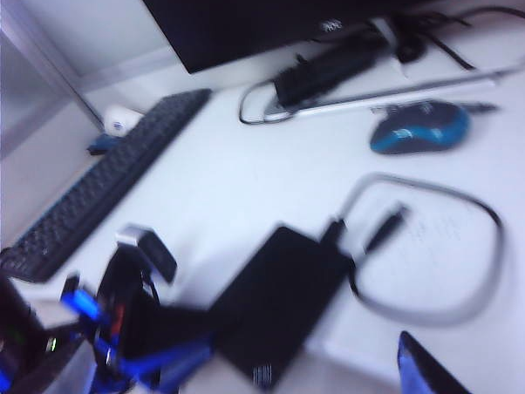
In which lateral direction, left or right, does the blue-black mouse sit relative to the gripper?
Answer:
Right
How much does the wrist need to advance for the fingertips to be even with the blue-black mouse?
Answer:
Around 11.0in
